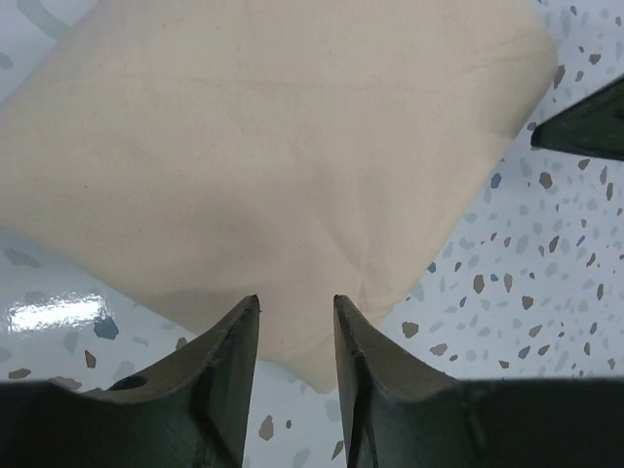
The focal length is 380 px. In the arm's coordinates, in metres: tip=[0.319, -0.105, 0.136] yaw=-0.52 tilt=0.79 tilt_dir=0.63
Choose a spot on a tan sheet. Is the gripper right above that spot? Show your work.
Tan sheet: at (291, 151)
Going straight down, the gripper lands at: (260, 270)
Gap right in the image ≈ 0.018 m
Gap up in the image ≈ 0.062 m
Image right, in the arm's axes = (cos(yaw), sin(yaw)) = (cos(-0.52), sin(-0.52)) = (0.868, -0.497)
Image up, in the arm's axes = (-sin(yaw), cos(yaw)) = (0.497, 0.868)
Move = gap right · image right + gap up · image up = 0.018 · (0.868, -0.497) + 0.062 · (0.497, 0.868) = (0.046, 0.045) m
New position = tip + move = (0.319, -0.105) + (0.046, 0.045) = (0.365, -0.060) m
Length of the move = √(0.046² + 0.045²) = 0.064 m
Lined up (within 0.02 m)? 0.064 ≥ 0.02, so no
